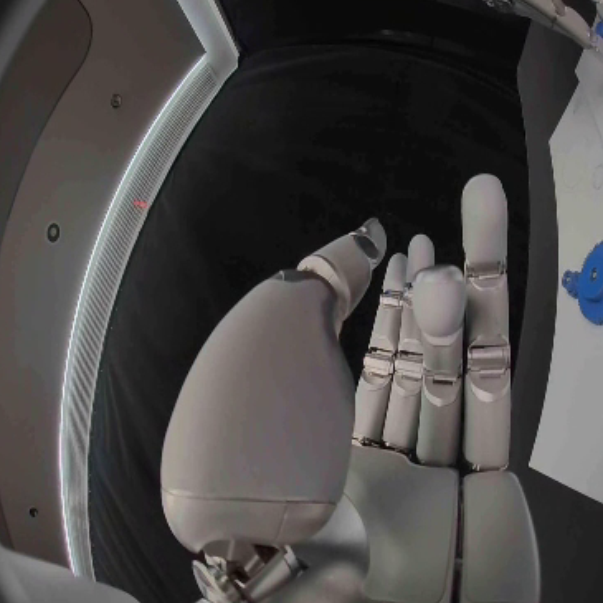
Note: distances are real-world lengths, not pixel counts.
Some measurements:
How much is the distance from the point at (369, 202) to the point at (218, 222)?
about 0.49 meters
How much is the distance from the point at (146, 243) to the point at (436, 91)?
about 1.25 meters
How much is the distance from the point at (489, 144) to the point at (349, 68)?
about 0.56 meters
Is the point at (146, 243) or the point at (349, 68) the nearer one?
the point at (349, 68)
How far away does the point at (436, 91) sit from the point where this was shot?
about 0.52 meters
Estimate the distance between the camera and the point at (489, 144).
about 0.45 meters
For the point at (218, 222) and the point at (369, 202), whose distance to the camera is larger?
the point at (218, 222)
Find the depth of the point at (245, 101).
about 0.88 meters
